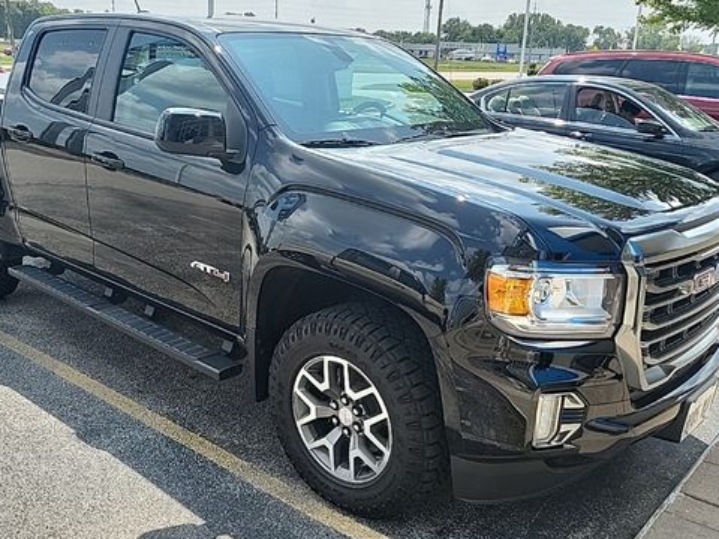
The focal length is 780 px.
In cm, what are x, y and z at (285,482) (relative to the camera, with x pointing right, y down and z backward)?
(-32, 93, -340)

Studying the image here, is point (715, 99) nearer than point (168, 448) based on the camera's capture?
No

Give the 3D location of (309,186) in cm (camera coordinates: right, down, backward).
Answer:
(-20, -33, -309)

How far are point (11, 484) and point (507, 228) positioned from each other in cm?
234

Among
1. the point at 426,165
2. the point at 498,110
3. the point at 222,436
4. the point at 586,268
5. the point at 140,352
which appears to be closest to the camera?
the point at 586,268

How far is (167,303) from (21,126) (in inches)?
64.8

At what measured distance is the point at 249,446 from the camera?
371cm

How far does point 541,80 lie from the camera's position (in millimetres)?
9097

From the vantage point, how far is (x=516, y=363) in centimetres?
256

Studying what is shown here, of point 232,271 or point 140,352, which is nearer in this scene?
point 232,271

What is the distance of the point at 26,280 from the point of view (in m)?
4.81

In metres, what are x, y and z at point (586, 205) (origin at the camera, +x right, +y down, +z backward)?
(0.81, -0.23, -2.85)

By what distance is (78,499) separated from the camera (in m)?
3.19

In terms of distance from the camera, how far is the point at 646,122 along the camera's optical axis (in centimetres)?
833

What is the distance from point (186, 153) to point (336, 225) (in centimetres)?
86

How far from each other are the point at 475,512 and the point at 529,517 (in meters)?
0.22

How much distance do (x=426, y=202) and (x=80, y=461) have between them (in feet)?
6.57

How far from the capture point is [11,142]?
475 cm

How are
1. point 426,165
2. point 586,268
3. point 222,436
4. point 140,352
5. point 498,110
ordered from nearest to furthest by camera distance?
1. point 586,268
2. point 426,165
3. point 222,436
4. point 140,352
5. point 498,110

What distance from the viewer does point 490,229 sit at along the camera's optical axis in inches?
103

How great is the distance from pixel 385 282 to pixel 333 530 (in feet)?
3.43

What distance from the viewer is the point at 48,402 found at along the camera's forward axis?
4056mm
